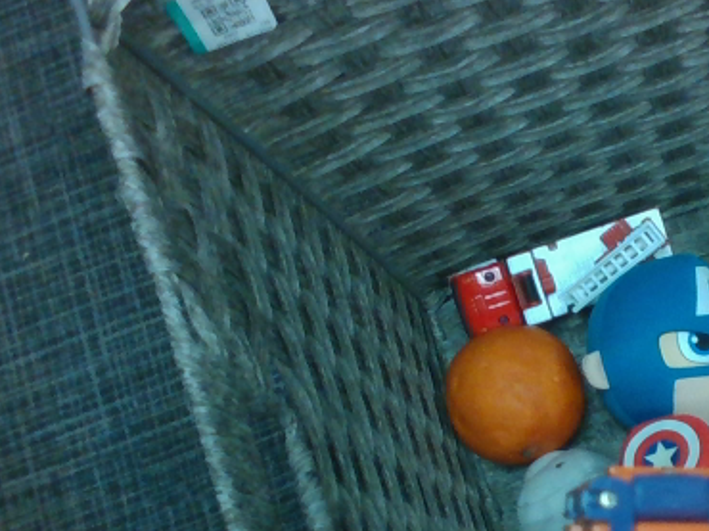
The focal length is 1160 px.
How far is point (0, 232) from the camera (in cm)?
47.1
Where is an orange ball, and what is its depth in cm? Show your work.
Location: (512, 380)
Edge pixels: (453, 421), (577, 366)
Apparent size = √((577 − 453)² + (421 − 366)²) = 136 px
Actual size ≈ 4.4 cm
Distance from the camera = focal length × actual size ÷ apparent size = 1160 × 4.4 ÷ 136 = 37.5 cm
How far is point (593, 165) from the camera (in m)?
0.345
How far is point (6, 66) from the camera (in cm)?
49.1
